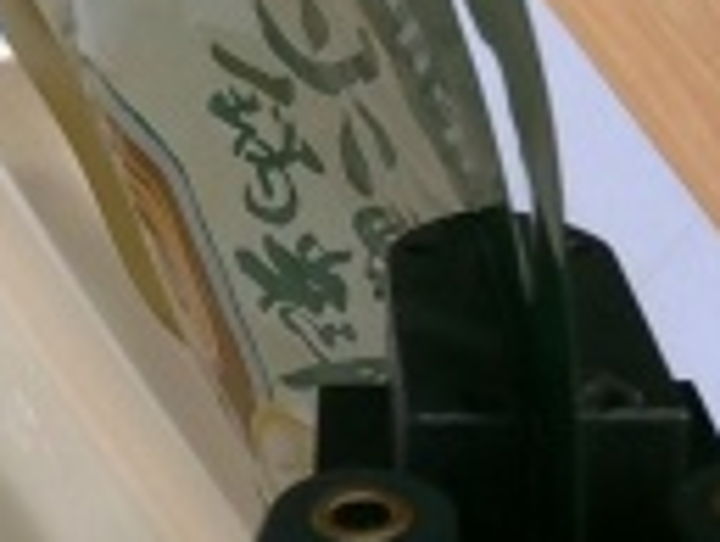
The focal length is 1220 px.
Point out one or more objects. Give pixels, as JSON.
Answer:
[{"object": "packet", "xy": [287, 159]}]

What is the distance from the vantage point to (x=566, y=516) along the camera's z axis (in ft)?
0.252

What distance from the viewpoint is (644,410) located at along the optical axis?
0.254 ft

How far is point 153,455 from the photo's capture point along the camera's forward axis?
0.281 meters

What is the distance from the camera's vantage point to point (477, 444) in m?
0.079

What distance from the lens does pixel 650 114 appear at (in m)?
0.377

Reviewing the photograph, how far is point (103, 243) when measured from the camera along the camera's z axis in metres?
0.277

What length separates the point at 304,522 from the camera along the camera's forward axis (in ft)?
0.226

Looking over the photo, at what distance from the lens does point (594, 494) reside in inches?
3.01
